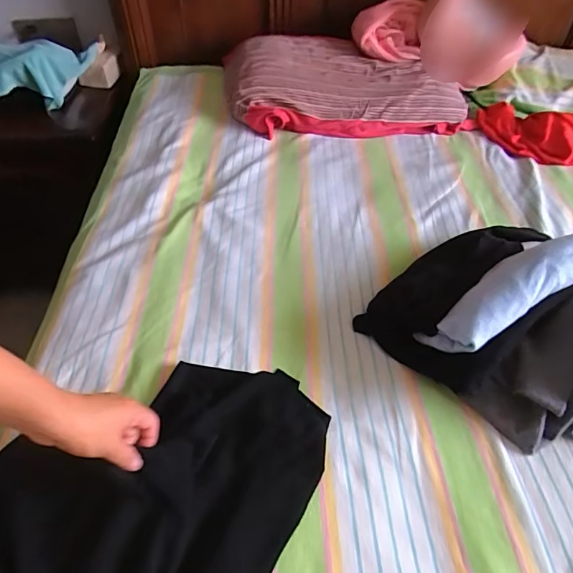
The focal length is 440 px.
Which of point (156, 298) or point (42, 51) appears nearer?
point (156, 298)

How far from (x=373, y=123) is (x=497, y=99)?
1.176ft

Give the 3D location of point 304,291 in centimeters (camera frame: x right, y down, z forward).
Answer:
(3.0, 0.8, 73.5)

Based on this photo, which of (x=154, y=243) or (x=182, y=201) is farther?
(x=182, y=201)

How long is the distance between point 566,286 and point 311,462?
1.288ft

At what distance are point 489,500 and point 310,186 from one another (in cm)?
65.8

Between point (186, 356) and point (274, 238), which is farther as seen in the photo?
point (274, 238)

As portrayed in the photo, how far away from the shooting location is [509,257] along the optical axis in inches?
24.19

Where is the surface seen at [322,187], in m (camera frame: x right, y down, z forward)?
(0.077, -0.213, 0.945)

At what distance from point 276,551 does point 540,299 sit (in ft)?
1.426

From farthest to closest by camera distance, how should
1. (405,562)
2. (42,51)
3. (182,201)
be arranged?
1. (42,51)
2. (182,201)
3. (405,562)

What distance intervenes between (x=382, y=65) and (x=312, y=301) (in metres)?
0.763

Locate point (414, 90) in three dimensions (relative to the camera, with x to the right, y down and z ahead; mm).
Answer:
(306, -468, 1057)

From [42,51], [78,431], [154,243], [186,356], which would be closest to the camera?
[78,431]

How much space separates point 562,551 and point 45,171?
127.5cm

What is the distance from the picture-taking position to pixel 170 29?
1216 mm

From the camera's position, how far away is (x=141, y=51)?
49.97 inches

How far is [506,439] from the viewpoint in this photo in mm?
554

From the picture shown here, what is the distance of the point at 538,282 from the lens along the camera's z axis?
55.6cm

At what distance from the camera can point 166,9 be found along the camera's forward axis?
3.856ft

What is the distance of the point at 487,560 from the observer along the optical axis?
46.9cm

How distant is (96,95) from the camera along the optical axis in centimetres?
124.2

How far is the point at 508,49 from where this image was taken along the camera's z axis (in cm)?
110.2
